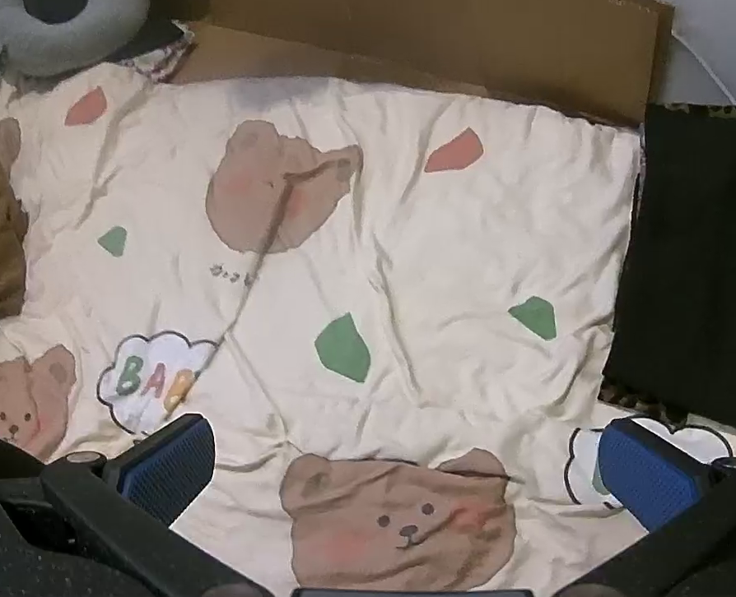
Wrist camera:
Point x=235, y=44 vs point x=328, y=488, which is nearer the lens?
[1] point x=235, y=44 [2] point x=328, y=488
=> [2]
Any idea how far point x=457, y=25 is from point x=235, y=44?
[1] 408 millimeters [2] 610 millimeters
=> [1]
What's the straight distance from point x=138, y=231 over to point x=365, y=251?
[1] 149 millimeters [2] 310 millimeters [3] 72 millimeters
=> [2]
